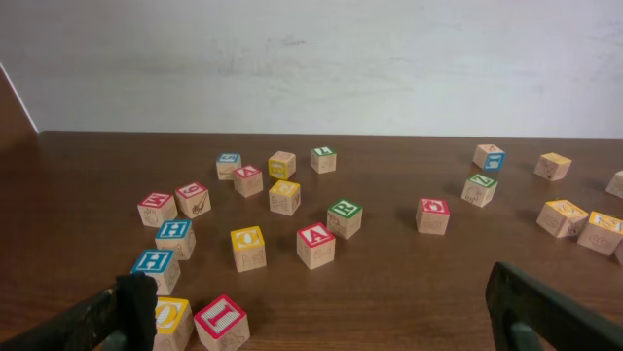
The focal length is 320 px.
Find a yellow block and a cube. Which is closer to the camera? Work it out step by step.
Yellow block: at (247, 239), depth ≈ 31.7 cm
Cube: at (157, 208), depth ≈ 36.0 cm
Compare the depths: 31.7 < 36.0
Closer to the camera: yellow block
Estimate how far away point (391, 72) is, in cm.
56.4
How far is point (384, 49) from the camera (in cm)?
54.4
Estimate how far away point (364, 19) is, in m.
0.521
